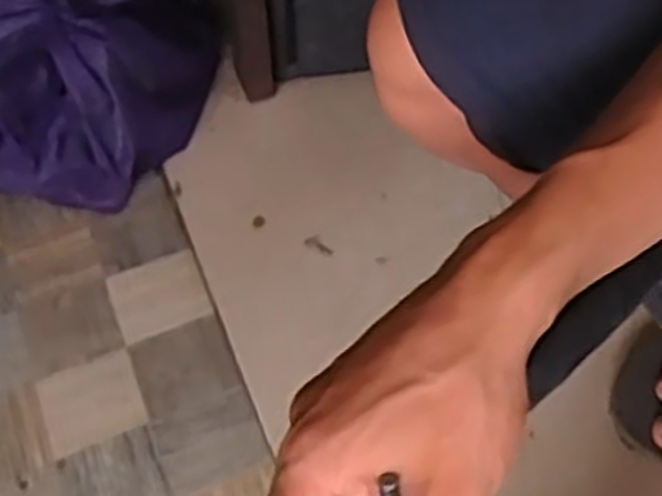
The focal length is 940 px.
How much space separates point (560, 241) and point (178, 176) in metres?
0.57

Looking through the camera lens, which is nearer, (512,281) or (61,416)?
(512,281)

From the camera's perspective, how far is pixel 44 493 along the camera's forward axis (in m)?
0.70

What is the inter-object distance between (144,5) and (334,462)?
0.57 meters

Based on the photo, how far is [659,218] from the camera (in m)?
0.37

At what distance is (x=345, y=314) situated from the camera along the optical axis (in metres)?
0.78

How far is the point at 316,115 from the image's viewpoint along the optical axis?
0.86 meters

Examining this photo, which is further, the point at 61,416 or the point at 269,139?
the point at 269,139

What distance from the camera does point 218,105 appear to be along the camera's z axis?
90.2cm

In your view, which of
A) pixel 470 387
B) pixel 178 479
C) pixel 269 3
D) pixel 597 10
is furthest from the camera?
pixel 269 3

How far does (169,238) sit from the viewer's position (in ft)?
2.68

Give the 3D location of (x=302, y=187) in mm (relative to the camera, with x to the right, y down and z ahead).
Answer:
(-23, -53, 827)

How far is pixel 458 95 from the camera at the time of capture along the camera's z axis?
0.47 m

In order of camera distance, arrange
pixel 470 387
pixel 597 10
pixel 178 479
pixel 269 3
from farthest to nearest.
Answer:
1. pixel 269 3
2. pixel 178 479
3. pixel 597 10
4. pixel 470 387

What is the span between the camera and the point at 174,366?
0.76 meters

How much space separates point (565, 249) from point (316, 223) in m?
0.48

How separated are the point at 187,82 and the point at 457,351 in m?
0.55

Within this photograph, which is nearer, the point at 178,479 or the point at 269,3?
the point at 178,479

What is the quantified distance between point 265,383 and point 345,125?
24.2 centimetres

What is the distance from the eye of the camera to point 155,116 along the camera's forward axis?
2.637 ft

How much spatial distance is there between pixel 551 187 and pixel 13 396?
523 mm

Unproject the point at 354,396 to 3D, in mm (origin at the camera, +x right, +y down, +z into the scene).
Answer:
(9, 50, 336)

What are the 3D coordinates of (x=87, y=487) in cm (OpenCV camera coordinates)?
(-16.2, 16.0, 70.9)
